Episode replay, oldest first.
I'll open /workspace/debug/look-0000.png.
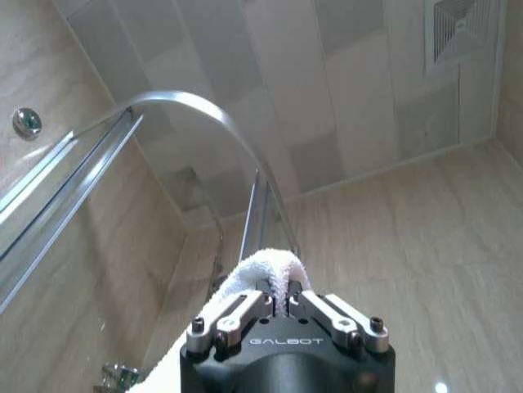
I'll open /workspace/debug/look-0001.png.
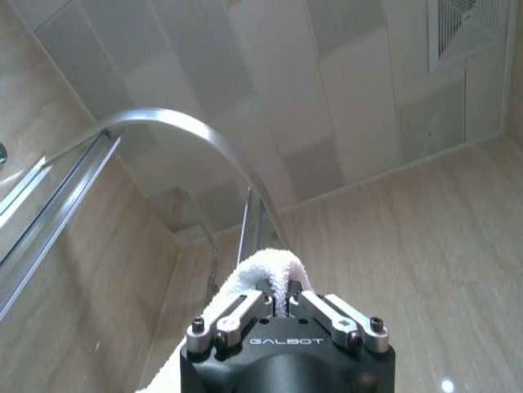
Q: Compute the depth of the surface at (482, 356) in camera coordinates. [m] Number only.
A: 0.87
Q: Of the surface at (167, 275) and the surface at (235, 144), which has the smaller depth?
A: surface at (235, 144)
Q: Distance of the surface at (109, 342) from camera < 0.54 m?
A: No
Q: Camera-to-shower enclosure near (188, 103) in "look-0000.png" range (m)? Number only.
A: 1.10
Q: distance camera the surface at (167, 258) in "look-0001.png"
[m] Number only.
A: 1.79
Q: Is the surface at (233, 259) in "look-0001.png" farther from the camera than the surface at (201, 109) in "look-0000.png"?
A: Yes
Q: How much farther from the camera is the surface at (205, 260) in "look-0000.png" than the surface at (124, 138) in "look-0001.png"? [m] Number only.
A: 0.31
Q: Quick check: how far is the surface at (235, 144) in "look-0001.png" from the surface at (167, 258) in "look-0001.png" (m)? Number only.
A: 0.78
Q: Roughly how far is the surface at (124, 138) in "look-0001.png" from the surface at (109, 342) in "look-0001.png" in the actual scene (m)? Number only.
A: 0.79
